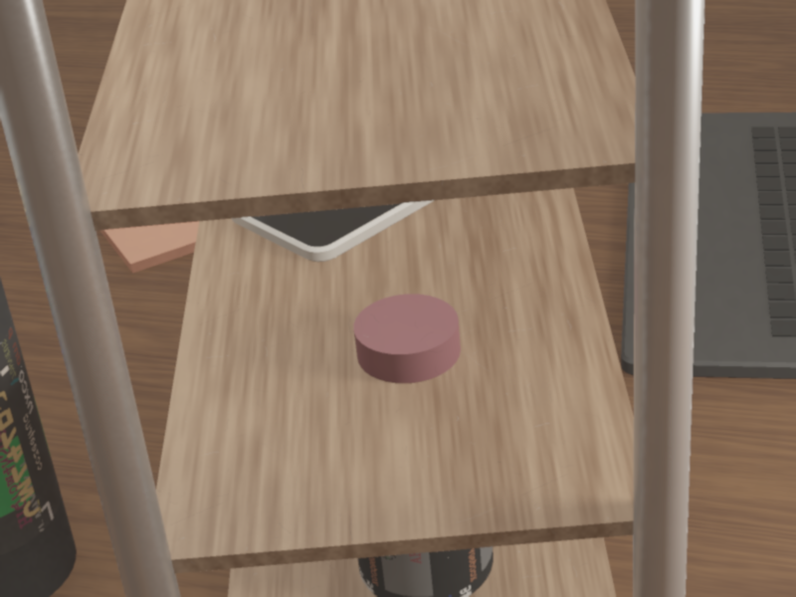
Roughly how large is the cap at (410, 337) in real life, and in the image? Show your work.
Real size ≈ 4.4 cm
Opposite edges: (356, 343), (459, 333)
Apparent size = sqrt((459 - 356)^2 + (343 - 333)^2) = 103 px
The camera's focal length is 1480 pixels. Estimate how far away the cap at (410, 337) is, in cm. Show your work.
Depth = focal length * real size / apparent size = 1480 * 4.4 / 103 = 63.2 cm
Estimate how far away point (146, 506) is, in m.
0.52
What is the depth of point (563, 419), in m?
0.59
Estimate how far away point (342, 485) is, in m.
0.57
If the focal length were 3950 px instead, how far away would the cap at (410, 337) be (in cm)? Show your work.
Depth = focal length * real size / apparent size = 3950 * 4.4 / 103 = 168.7 cm
